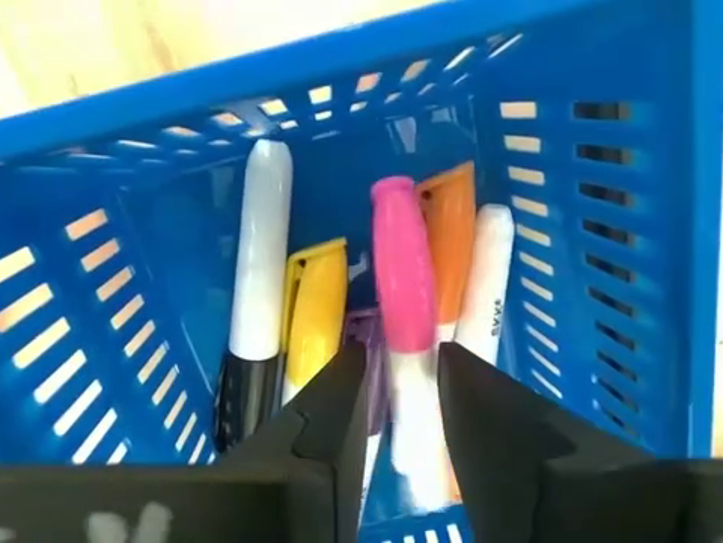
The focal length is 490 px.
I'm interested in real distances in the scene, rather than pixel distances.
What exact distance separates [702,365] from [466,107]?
7.1 cm

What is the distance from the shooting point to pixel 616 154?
0.080 meters

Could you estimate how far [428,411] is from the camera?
0.116 metres

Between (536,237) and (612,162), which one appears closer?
(612,162)

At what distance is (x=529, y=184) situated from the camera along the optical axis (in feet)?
0.357

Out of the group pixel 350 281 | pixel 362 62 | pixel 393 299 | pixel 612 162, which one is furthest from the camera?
pixel 350 281

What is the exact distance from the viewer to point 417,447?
12.0cm

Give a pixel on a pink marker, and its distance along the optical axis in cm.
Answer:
(398,326), 10.7 cm

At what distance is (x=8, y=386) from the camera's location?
75 mm

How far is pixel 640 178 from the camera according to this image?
7.6 cm

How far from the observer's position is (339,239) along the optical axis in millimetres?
116

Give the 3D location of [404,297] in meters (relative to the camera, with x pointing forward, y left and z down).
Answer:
(0.104, -0.009, 0.006)

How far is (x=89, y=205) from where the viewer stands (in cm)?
10.2

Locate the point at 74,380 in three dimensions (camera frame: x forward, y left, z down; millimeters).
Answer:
(90, 54, 20)

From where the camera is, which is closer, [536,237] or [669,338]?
[669,338]

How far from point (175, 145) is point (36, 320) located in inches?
1.53

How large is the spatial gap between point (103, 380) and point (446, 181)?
0.277 feet

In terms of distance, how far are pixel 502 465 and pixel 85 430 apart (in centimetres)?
7.5
